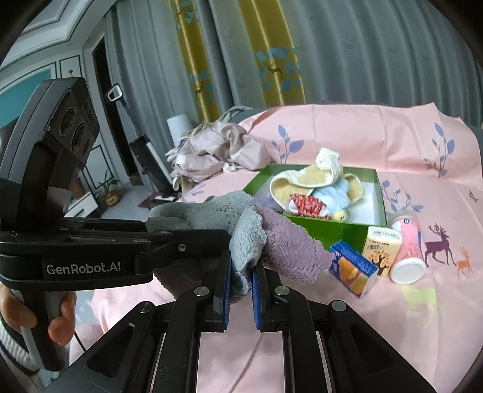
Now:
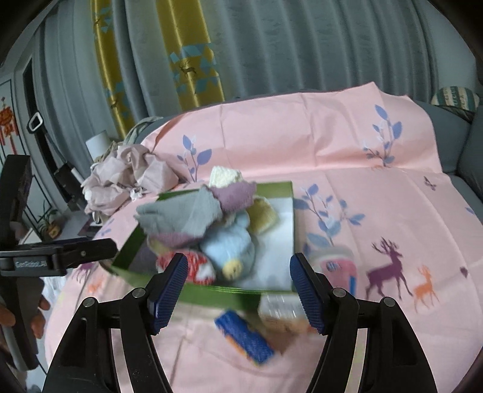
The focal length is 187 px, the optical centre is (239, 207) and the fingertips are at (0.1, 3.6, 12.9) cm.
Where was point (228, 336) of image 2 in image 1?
[342, 258]
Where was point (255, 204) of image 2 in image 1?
[350, 180]
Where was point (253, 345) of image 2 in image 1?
[361, 263]
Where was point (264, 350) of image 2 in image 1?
[370, 267]
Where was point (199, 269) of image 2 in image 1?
[322, 208]
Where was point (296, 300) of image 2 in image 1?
[391, 231]
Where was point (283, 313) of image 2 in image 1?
[383, 237]
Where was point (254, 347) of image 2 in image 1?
[362, 264]
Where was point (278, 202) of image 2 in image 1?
[363, 185]
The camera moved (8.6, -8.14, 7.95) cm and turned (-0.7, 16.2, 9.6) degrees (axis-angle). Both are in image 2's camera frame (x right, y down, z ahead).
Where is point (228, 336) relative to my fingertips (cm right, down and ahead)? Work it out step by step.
In image 1: (342, 258)
Lens distortion: too large to triangulate
Depth by eye ≈ 14.9 cm
Right of the camera ≈ -1.1 cm
Down from the camera ≈ 12.5 cm
Offset = (right, down, depth) - fingertips = (-1.1, 12.5, 14.9) - (0.1, 3.6, 12.9) = (-1.2, 8.9, 2.0) cm
If I closed now, would that point be between the fingertips? no
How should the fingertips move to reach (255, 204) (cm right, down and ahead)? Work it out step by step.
In image 1: (350, 180)
Lens distortion: too large to triangulate
Depth by eye ≈ 29.3 cm
Right of the camera = (x - centre x) × depth / focal length = (255 - 239) × 29.3 / 187 = 2.5 cm
Down from the camera = (y - centre y) × depth / focal length = (204 - 207) × 29.3 / 187 = -0.5 cm
Offset = (right, down, depth) - fingertips = (2.5, -0.5, 29.3) - (0.1, 3.6, 12.9) = (2.4, -4.1, 16.4) cm
If I closed now, would that point be between the fingertips? no
